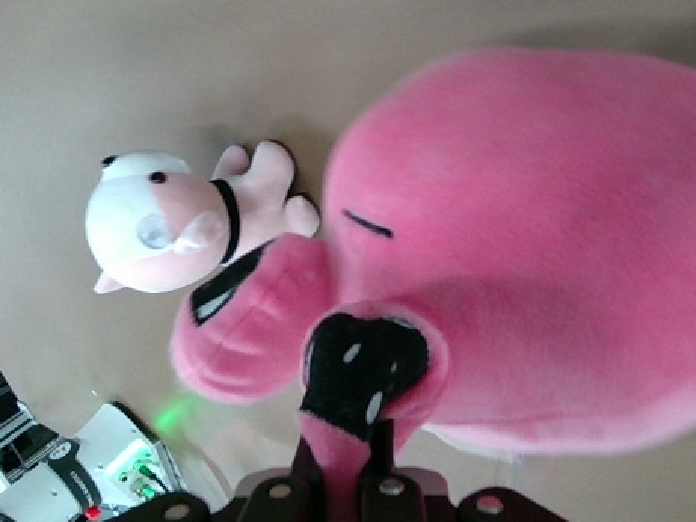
point [462, 38] observed depth:
36.8 cm
the toy at [582, 257] camera distance:
17.6 cm
estimated depth of point [686, 281]:
18.3 cm
estimated 3D distance, point [201, 255] to the toy at [582, 257]:
32.9 cm
